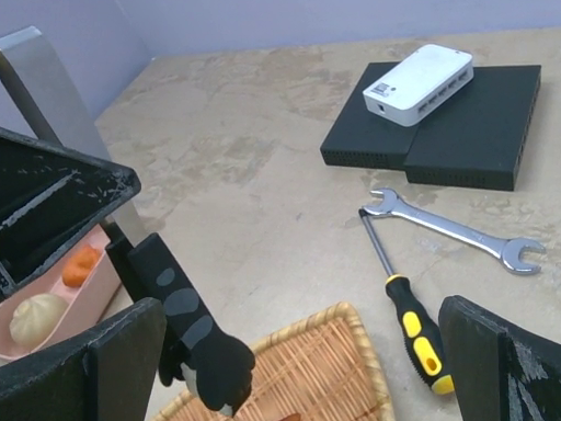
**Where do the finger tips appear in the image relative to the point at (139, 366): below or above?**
above

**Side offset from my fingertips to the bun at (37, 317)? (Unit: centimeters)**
left by 26.7

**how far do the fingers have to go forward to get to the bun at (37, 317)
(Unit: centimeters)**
18.3

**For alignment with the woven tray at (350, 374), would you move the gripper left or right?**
right

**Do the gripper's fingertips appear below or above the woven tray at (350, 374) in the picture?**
above

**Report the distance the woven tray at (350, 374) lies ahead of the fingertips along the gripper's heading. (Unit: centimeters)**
8.0

